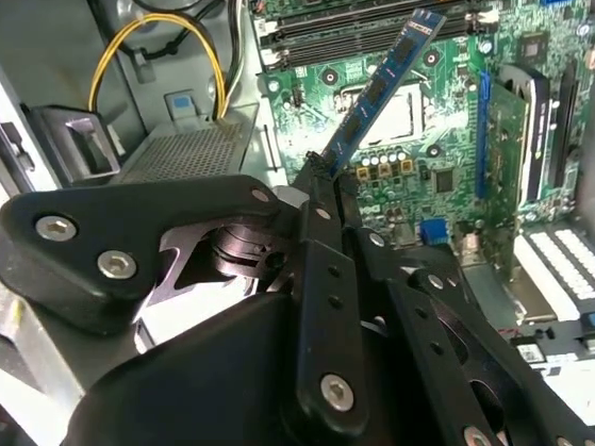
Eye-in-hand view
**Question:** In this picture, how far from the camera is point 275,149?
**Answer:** I'd say 34.9 centimetres.

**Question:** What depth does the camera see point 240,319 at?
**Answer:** Roughly 7.8 centimetres from the viewpoint.

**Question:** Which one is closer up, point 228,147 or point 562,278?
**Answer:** Point 228,147 sits closer.

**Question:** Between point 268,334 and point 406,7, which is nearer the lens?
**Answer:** Going with point 268,334.

